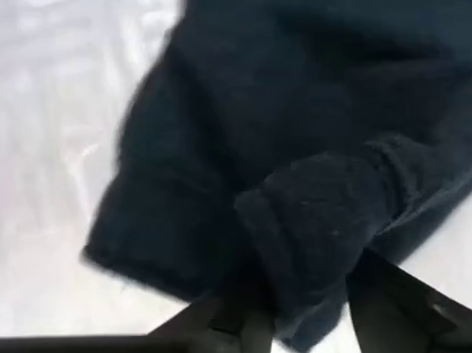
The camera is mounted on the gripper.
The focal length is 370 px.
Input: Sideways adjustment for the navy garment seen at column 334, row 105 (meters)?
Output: right: 0.013
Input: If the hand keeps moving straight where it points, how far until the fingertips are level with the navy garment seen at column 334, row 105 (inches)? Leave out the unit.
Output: 2.2
